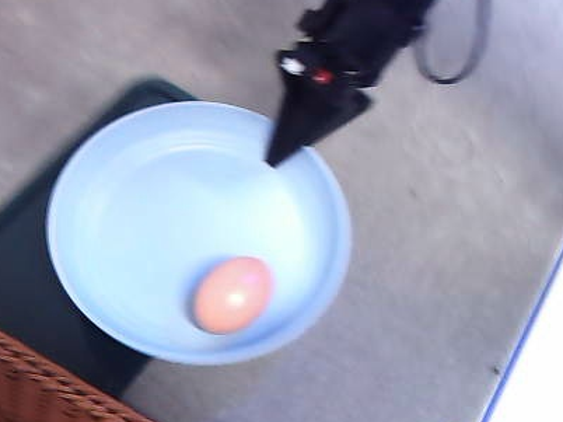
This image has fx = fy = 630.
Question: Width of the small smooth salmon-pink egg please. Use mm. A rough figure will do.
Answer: 51 millimetres.

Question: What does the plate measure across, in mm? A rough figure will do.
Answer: 199 millimetres.

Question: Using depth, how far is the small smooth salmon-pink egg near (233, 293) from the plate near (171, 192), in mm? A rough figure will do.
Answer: 101 millimetres.

